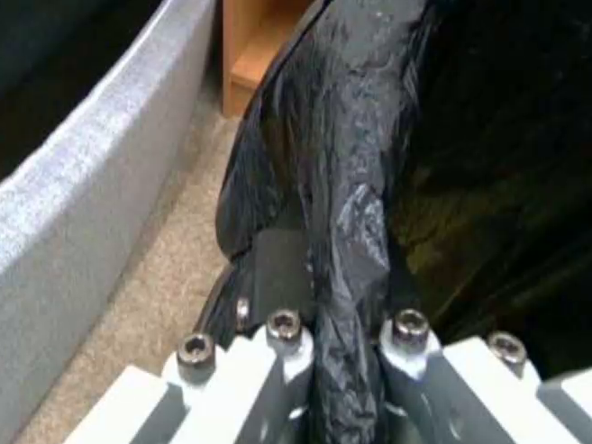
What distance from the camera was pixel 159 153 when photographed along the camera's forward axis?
0.549 meters

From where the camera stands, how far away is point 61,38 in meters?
0.381

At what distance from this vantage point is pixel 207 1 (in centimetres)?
61.0

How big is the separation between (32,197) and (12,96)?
0.062 m

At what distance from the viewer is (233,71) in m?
0.718

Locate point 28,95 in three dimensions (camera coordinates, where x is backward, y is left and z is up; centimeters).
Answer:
(-35.7, 22.2, 7.9)

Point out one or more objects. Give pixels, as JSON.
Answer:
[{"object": "trash bin", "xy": [350, 123]}]

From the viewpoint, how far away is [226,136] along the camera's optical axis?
720 millimetres

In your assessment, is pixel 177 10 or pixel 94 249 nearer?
pixel 94 249

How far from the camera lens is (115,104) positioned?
43.8 centimetres

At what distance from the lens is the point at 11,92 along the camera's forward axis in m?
0.341

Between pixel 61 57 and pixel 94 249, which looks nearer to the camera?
pixel 61 57

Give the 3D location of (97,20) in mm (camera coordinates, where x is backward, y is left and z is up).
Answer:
(-421, 192, 147)

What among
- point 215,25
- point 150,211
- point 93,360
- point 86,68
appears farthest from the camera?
point 215,25

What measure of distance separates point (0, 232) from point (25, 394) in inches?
5.69

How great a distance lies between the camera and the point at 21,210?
0.349 meters

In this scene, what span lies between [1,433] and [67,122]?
225mm

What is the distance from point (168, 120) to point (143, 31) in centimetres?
9.0
